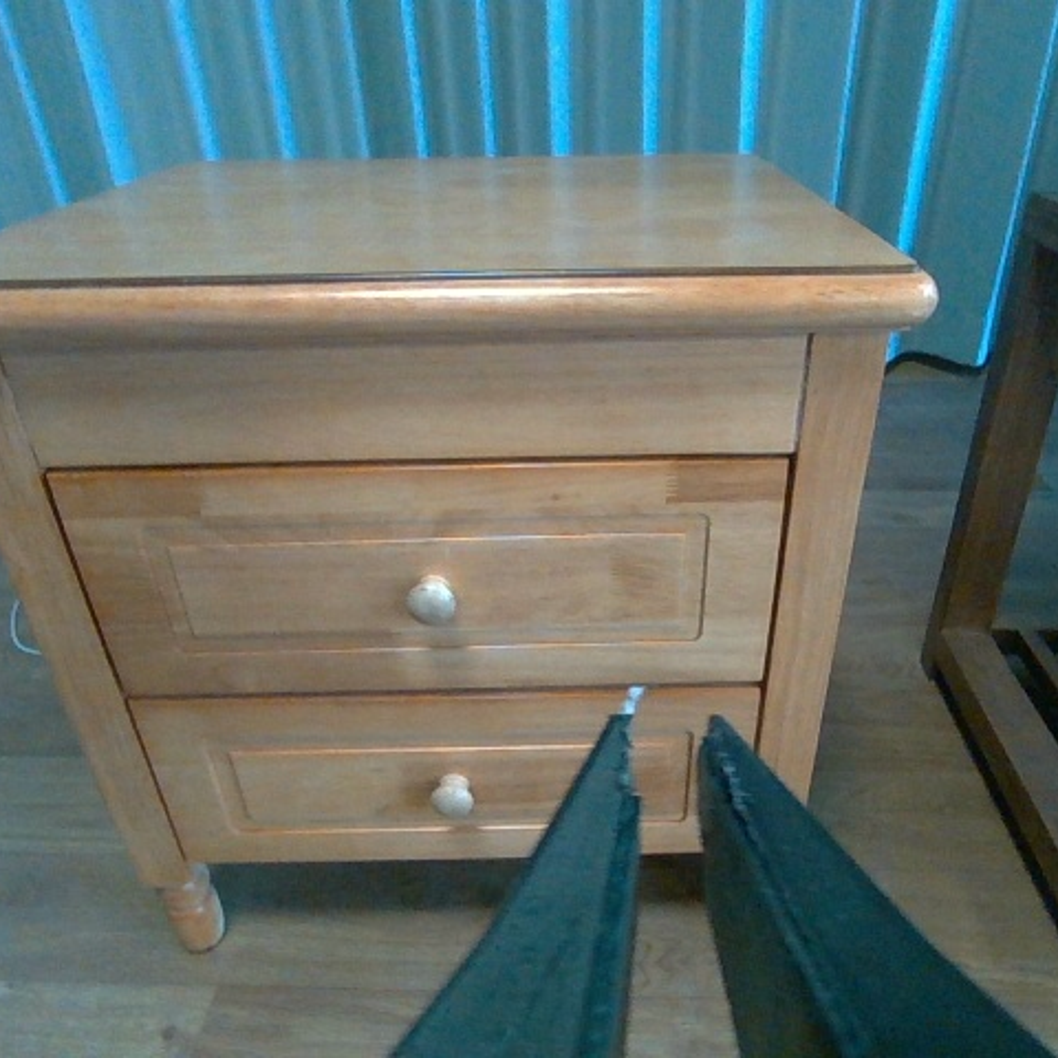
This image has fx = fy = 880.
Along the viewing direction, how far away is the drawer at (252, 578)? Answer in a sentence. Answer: Seen from the camera, the drawer at (252, 578) lies at a depth of 46.8 centimeters.
